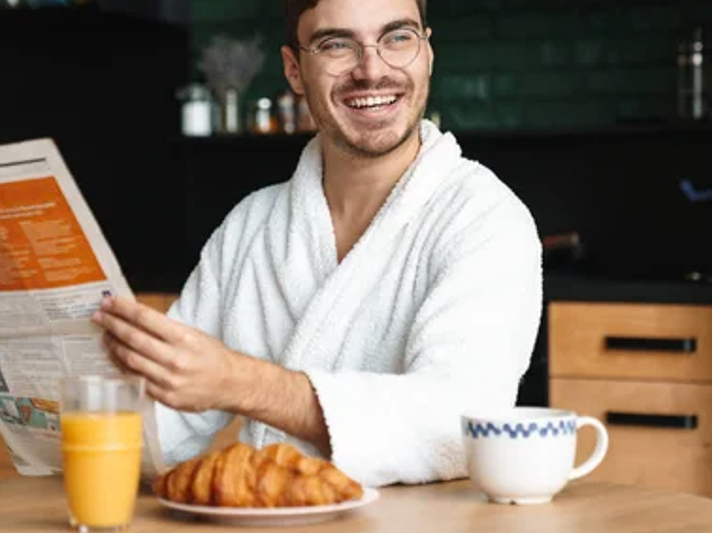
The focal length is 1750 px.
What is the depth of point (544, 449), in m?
1.738
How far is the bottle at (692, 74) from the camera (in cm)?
420.3
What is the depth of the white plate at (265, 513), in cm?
165.2
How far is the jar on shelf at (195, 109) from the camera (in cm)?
469.1
